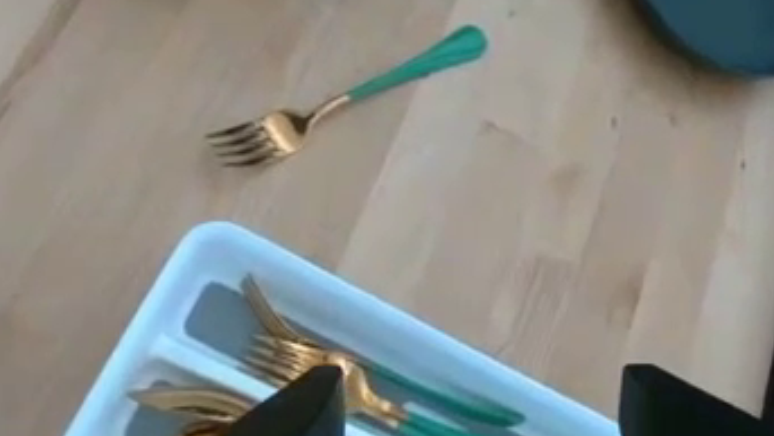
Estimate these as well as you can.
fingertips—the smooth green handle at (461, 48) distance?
~39.5cm

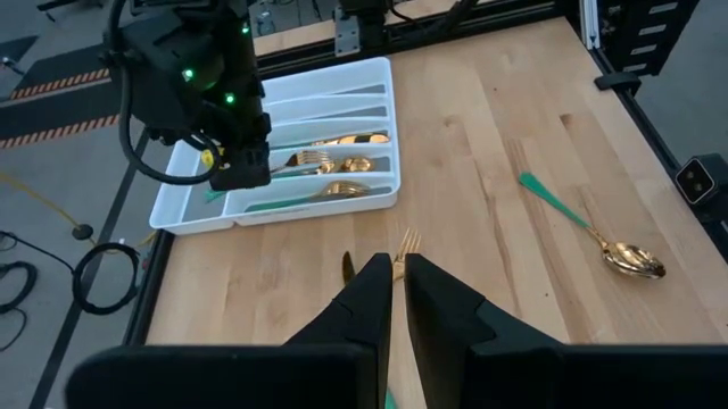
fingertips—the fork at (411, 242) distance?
~39.2cm

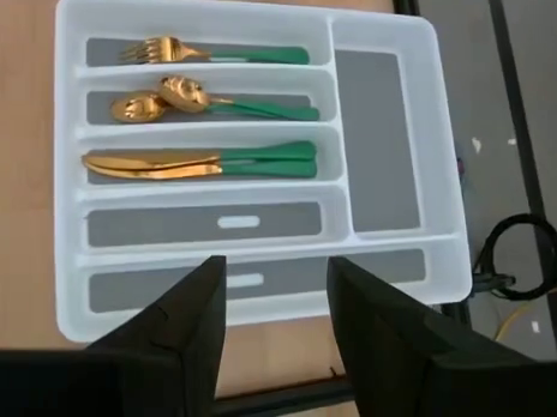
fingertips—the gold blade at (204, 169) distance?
~28.5cm

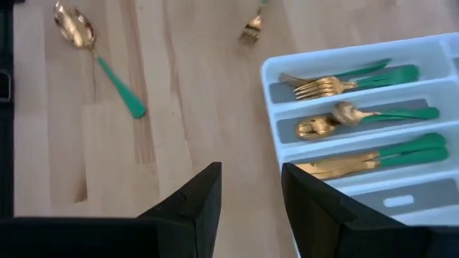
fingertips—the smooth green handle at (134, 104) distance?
~26.8cm

